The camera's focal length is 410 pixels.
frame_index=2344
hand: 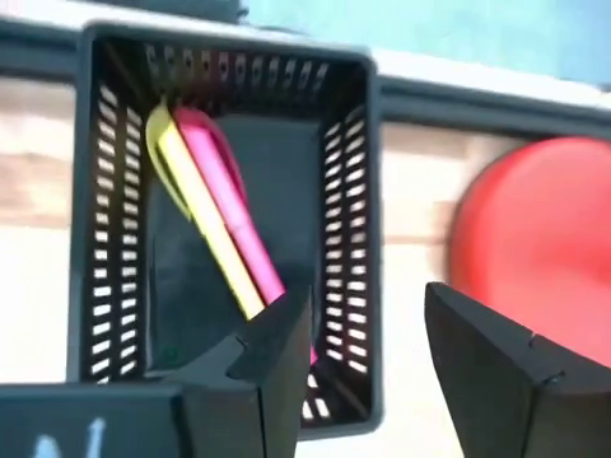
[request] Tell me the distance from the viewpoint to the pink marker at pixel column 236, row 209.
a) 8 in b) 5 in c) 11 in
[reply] a
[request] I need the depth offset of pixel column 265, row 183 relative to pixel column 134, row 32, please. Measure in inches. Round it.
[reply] 2 in.
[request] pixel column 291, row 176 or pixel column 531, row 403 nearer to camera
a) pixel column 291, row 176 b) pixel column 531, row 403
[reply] b
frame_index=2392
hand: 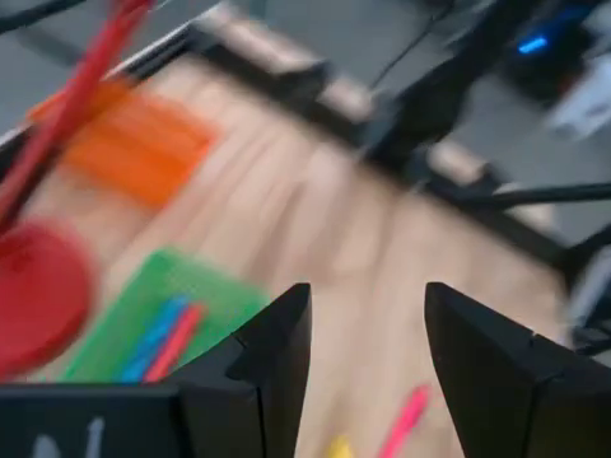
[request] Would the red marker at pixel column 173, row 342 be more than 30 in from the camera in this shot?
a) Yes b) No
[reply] b
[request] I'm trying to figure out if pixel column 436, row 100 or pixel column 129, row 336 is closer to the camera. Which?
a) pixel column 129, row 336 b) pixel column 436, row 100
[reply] a
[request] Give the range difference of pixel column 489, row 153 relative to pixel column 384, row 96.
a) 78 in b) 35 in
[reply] a
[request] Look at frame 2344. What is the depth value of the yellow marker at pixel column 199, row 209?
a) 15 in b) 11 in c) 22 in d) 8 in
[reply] d
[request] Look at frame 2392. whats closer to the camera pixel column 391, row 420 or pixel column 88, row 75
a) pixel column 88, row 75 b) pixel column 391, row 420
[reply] a
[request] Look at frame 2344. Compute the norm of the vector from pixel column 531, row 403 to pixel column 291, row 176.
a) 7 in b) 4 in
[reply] a
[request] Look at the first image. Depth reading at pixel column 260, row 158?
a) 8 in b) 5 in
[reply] a
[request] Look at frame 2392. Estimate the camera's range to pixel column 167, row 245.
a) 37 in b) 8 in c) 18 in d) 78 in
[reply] c
